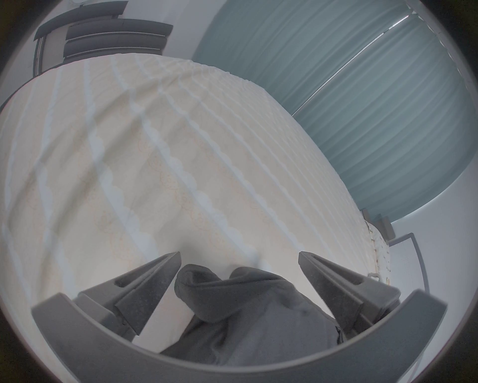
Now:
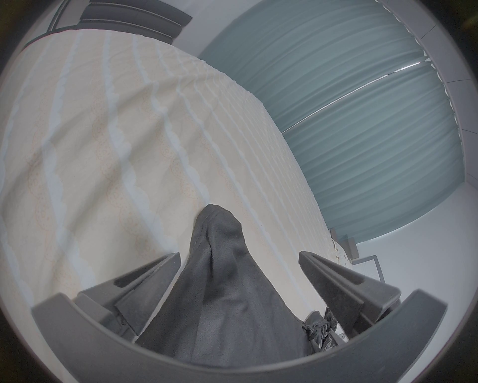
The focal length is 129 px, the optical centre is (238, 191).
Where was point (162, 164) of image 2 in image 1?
[139, 160]
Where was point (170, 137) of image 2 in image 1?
[149, 133]
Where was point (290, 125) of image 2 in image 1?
[301, 104]
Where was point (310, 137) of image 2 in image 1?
[324, 113]
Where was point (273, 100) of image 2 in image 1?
[276, 83]
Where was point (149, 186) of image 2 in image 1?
[125, 183]
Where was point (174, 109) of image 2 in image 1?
[155, 107]
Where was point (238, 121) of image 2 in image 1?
[235, 107]
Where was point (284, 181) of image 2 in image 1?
[300, 161]
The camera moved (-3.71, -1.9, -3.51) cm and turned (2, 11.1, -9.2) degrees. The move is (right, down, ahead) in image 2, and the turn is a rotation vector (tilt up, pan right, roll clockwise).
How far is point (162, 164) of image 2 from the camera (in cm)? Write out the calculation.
Match in image 1: (139, 160)
Lens distortion: too large to triangulate
Depth ≈ 13.3 cm
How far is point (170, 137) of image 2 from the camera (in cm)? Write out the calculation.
Match in image 1: (149, 133)
Lens distortion: too large to triangulate
Depth ≈ 15.4 cm
